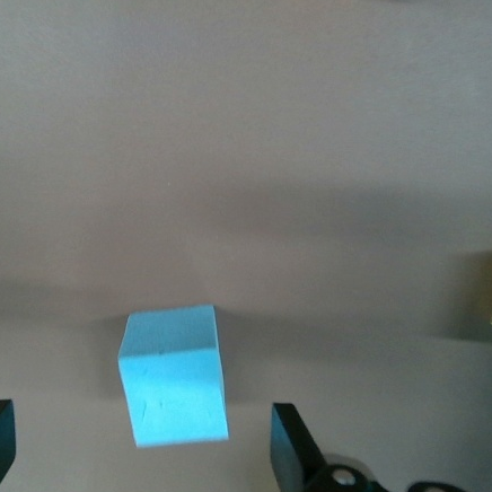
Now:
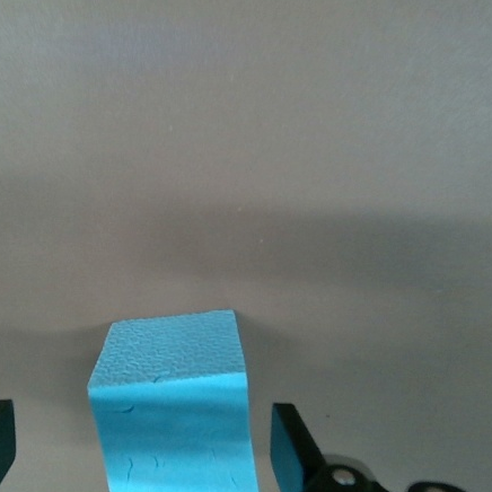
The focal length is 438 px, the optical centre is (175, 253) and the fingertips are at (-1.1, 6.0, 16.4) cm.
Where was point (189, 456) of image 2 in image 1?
[182, 400]
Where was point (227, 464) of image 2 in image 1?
[206, 405]
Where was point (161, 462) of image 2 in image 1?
[164, 404]
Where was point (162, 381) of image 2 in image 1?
[164, 353]
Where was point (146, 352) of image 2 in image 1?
[154, 335]
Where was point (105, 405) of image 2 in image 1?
[129, 369]
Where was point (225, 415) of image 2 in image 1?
[205, 375]
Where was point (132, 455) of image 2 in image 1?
[146, 400]
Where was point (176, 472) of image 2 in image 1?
[174, 410]
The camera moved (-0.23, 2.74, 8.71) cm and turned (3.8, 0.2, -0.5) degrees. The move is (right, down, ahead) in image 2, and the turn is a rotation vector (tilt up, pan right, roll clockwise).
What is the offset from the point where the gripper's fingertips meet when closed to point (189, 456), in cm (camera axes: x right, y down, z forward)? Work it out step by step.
Same point in image 1: (182, 400)
Lens distortion: small
Corrected for the turn = (182, 400) rotated by (-3.8, -0.2, 0.5) degrees = (179, 433)
Parallax in y = 433 - 456 = -23 px
Pixels from centre = 433 - 253 = 180 px
Depth = (focal length * move down - pixels from centre * move ahead) / parallax = (438 * 2.74 - 180 * 8.71) / (-23) = (1200.12 - 1567.8) / (-23) = -367.68 / (-23) = 16.0 cm
Right of the camera = (x - centre x) * depth / focal length = (189 - 175) * 16.0 / 438 = 0.5 cm
Down from the camera = (y - centre y) * depth / focal length = (456 - 253) * 16.0 / 438 = 7.4 cm
Offset = (right, down, depth) - fingertips = (0.5, 7.4, 16.0) - (-1.1, 6.0, 16.4) = (1.6, 1.4, -0.4) cm
Would closing now pinch that exact spot? maybe
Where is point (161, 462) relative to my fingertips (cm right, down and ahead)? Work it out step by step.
Same point in image 1: (164, 404)
Lens distortion: small
Corrected for the turn = (164, 404) rotated by (-3.8, -0.2, 0.5) degrees = (161, 437)
Parallax in y = 437 - 462 = -25 px
Pixels from centre = 437 - 253 = 184 px
Depth = (focal length * move down - pixels from centre * move ahead) / parallax = (438 * 2.74 - 184 * 8.71) / (-25) = (1200.12 - 1602.64) / (-25) = -402.52 / (-25) = 16.1 cm
Right of the camera = (x - centre x) * depth / focal length = (161 - 175) * 16.1 / 438 = -0.5 cm
Down from the camera = (y - centre y) * depth / focal length = (462 - 253) * 16.1 / 438 = 7.7 cm
Offset = (right, down, depth) - fingertips = (-0.5, 7.7, 16.1) - (-1.1, 6.0, 16.4) = (0.6, 1.7, -0.3) cm
Would closing now pinch that exact spot? maybe
